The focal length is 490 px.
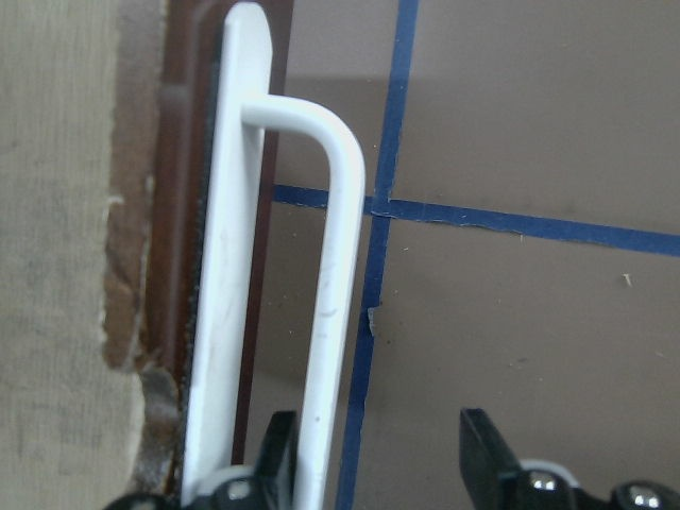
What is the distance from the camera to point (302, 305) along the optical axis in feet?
0.915

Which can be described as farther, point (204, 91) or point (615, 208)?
point (615, 208)

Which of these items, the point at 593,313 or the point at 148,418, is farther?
the point at 593,313

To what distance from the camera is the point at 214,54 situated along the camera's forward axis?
4.81 inches

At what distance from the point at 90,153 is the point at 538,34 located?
206mm

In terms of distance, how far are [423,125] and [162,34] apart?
159 millimetres

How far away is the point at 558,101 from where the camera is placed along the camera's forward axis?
9.22 inches

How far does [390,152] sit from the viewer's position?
258 mm

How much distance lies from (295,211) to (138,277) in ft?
0.504

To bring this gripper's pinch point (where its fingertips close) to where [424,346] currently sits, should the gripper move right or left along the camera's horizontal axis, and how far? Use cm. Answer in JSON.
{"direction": "right", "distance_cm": 3.2}

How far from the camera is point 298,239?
0.276 metres

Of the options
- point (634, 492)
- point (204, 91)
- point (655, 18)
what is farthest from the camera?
point (655, 18)

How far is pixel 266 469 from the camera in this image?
11.8 cm

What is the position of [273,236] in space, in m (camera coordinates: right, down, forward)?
(-0.039, -0.012, 0.280)

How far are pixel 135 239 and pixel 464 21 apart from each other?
19.7cm

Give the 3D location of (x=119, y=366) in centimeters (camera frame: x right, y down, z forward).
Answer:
(-6.0, 3.0, 13.4)

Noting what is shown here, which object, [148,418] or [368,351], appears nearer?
[148,418]

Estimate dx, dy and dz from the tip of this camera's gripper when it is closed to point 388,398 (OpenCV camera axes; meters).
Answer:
(0.013, 0.020, 0.110)

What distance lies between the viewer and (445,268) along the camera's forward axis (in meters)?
0.255

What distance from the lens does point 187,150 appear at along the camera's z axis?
0.123m

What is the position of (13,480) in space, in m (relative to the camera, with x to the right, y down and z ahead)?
(-0.103, 0.070, 0.153)

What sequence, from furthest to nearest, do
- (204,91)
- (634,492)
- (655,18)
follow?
(655,18)
(204,91)
(634,492)

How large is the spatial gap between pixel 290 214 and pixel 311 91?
0.067 meters

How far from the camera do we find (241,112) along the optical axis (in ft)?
0.421

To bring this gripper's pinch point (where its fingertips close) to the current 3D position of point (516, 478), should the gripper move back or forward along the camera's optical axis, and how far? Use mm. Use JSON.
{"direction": "back", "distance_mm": 48}

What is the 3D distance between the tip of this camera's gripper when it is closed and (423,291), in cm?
11.1

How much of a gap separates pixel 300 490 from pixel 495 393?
0.151m
